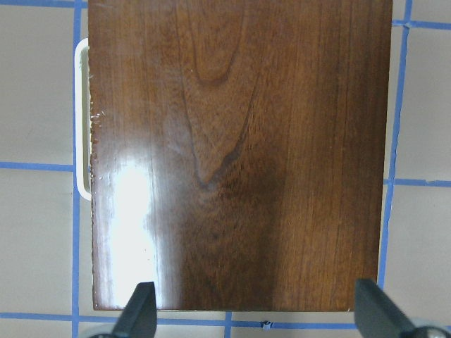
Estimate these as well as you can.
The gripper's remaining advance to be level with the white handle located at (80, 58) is 22.8 centimetres.
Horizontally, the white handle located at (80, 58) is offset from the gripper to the left.
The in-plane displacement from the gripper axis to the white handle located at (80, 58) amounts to 18.0 centimetres to the left and 16.0 centimetres up.
